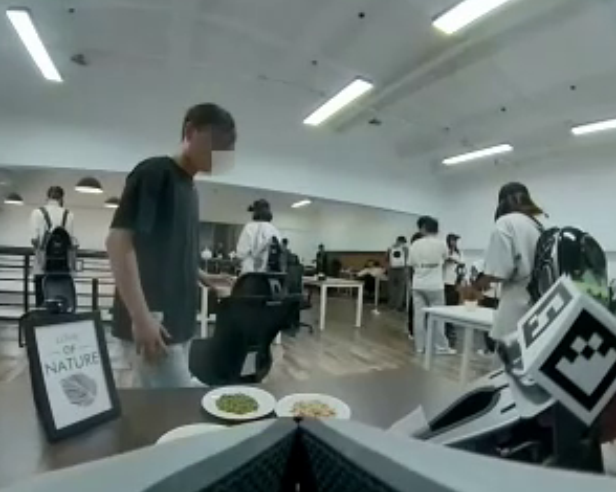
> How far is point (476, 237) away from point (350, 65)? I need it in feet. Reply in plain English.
The real-world distance between point (476, 237) and point (350, 65) is approximately 12.8 ft.
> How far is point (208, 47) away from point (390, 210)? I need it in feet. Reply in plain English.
The real-world distance between point (208, 47) and point (390, 210) is approximately 13.5 ft.
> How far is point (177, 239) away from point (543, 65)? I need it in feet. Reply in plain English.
The real-world distance between point (177, 239) and point (543, 65) is approximately 14.4 ft.
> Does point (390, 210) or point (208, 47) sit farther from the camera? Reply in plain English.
Of the pair point (390, 210) and point (208, 47), the one farther out is point (390, 210).
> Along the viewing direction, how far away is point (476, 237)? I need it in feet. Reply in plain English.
From the viewpoint of this photo, point (476, 237) is 18.7 ft away.
